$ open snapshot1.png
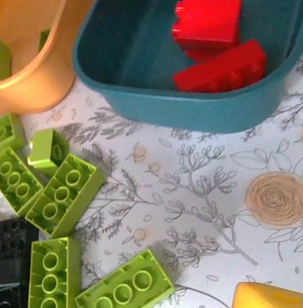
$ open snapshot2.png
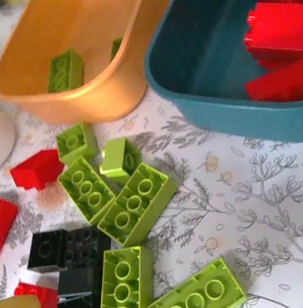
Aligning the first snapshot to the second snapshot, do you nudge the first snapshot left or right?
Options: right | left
right
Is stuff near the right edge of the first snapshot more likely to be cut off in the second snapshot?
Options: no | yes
yes
